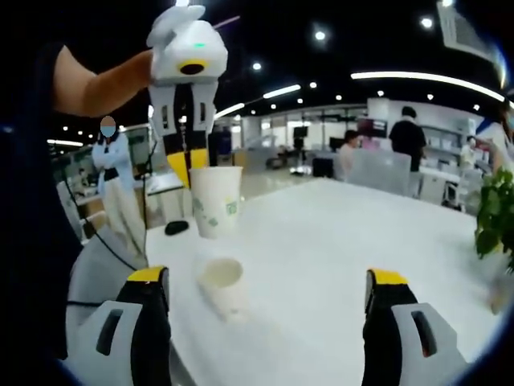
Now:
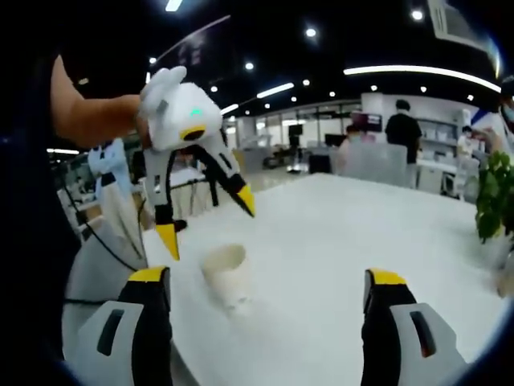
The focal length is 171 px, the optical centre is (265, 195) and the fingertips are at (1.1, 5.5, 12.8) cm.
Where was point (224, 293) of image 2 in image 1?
[222, 302]
